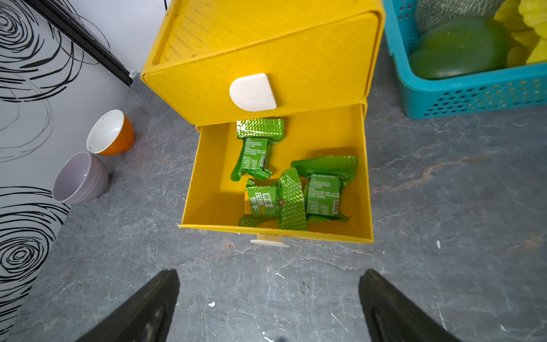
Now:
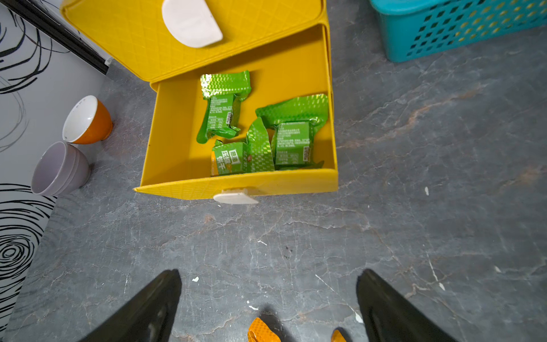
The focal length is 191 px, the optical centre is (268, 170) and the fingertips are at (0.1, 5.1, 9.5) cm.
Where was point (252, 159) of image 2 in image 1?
[284, 203]
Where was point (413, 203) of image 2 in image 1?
[425, 255]
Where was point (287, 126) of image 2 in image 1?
[319, 178]
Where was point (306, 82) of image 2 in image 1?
[335, 136]
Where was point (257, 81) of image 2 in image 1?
[289, 127]
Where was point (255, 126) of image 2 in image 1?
[289, 174]
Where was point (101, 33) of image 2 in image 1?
[168, 91]
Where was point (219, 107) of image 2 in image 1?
[254, 149]
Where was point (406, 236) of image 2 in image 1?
[419, 286]
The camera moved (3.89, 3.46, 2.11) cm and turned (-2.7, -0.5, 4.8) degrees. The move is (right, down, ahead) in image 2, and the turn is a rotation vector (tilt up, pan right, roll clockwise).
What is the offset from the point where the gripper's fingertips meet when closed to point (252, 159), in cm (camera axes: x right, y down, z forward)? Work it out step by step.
In image 1: (284, 203)
Lens distortion: small
Without the rotation = (284, 203) rotated by (2.7, 0.5, -4.8) degrees = (288, 192)
Disparity in x = 288 − 252 = 36 px
Pixels from centre = 288 − 268 = 20 px
Depth = (focal length × move right − pixels from centre × move ahead) / disparity = (191 × 3.89 − 20 × 2.11) / 36 = (742.99 − 42.2) / 36 = 700.79 / 36 = 19.5 cm
Right of the camera = (x − centre x) × depth / focal length = (252 − 268) × 19.5 / 191 = -1.6 cm
Down from the camera = (y − centre y) × depth / focal length = (159 − 170) × 19.5 / 191 = -1.1 cm
Offset = (right, down, depth) − fingertips = (-1.6, -1.1, 19.5) − (0.1, 5.1, 9.5) = (-1.7, -6.2, 10.0) cm
If I closed now, would that point be between the fingertips? no
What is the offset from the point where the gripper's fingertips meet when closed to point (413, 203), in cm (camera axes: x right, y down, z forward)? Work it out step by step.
In image 1: (425, 255)
Lens distortion: small, but non-square pixels can throw off triangulation
Estimated depth ≈ 21.6 cm
Right of the camera ≈ 16.5 cm
Down from the camera ≈ 3.6 cm
Offset = (right, down, depth) − fingertips = (16.5, 3.6, 21.6) − (0.1, 5.1, 9.5) = (16.4, -1.5, 12.1) cm
If I closed now, would that point be between the fingertips? no
